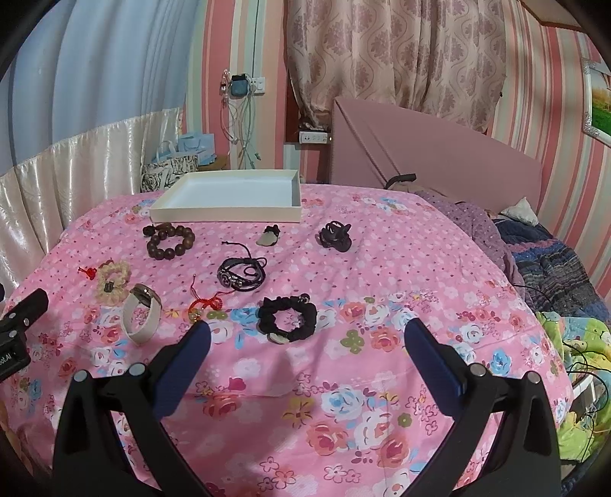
> Give me the depth of the point at column 324, row 328.
A. 18.4cm B. 36.6cm C. 26.0cm D. 51.6cm
C
> How far is the point at column 325, row 96 from where the picture was taken?
A. 225.7cm B. 47.6cm C. 103.7cm D. 21.9cm
C
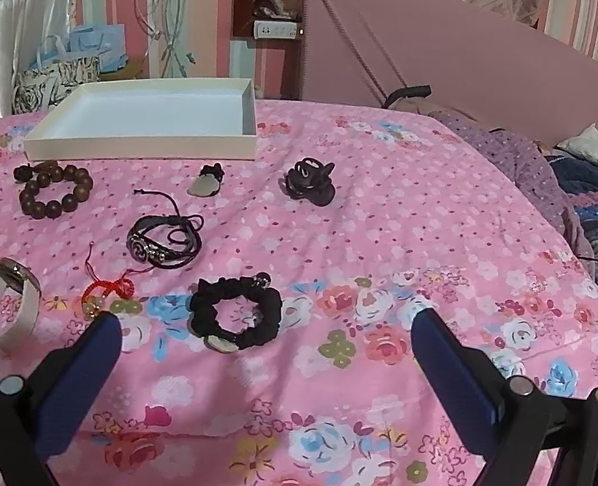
> Give me the depth of the point at column 516, row 343.
A. 26.1cm B. 15.4cm
A
> How far is the point at column 370, row 229 from where the picture was taken?
A. 7.1cm B. 35.5cm C. 12.1cm D. 20.8cm
B
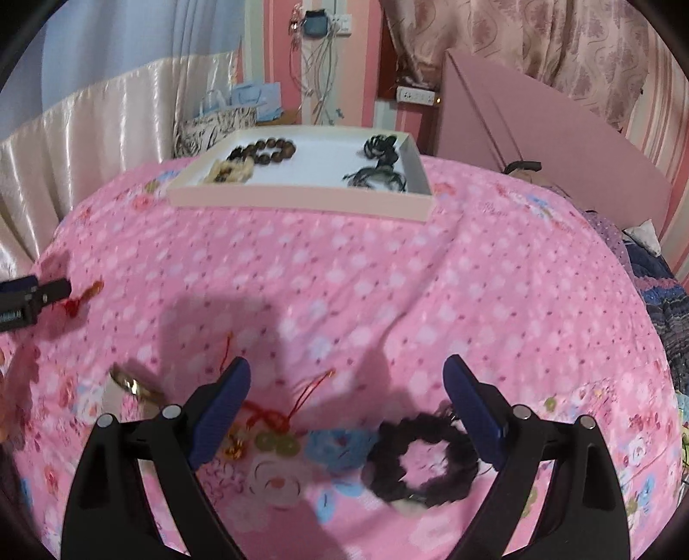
> Give me the depth of the point at column 522, row 225.
A. 16.4cm B. 49.6cm C. 28.5cm
C
> How far is the point at column 306, row 162 from where the picture was taken?
A. 37.8cm B. 26.8cm C. 53.2cm
A
